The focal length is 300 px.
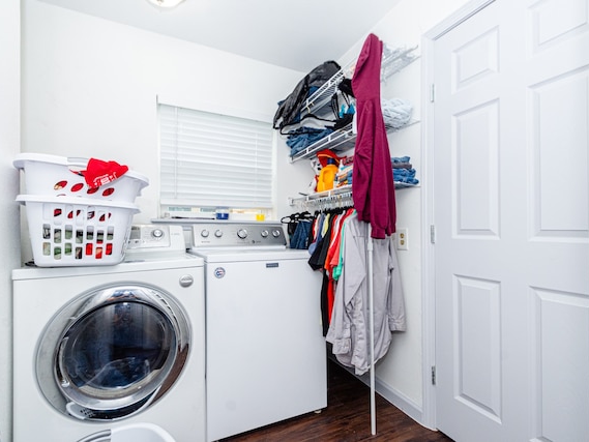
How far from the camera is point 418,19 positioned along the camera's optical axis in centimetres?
169

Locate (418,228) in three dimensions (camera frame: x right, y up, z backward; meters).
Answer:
(0.71, -0.04, -1.70)

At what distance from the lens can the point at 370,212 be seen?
1480mm

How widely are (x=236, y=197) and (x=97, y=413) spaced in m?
1.57

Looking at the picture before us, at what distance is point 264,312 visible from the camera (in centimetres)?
160

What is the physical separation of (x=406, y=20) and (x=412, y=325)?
5.93 feet

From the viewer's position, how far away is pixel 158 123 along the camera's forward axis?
217 centimetres

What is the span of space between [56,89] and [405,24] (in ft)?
7.18

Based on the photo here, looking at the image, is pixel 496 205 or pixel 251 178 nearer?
pixel 496 205

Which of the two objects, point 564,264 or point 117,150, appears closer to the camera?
point 564,264

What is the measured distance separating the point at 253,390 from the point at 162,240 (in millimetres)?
977

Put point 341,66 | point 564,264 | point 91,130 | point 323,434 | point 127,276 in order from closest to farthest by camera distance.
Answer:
point 564,264 < point 127,276 < point 323,434 < point 91,130 < point 341,66

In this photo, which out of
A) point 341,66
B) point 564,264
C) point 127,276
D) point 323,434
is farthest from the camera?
point 341,66

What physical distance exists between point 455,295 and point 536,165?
0.70m

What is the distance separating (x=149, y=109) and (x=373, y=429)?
7.98 feet

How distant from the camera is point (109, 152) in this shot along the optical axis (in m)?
2.00

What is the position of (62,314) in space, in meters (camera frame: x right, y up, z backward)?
(-0.93, -0.37, -1.19)

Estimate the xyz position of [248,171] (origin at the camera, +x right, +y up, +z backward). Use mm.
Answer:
(-377, 409, -2458)

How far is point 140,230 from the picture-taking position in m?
1.72

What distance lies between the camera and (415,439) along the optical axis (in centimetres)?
154

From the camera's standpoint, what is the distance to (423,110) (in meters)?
1.66

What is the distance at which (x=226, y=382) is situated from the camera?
1.51 meters

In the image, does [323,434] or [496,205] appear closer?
[496,205]
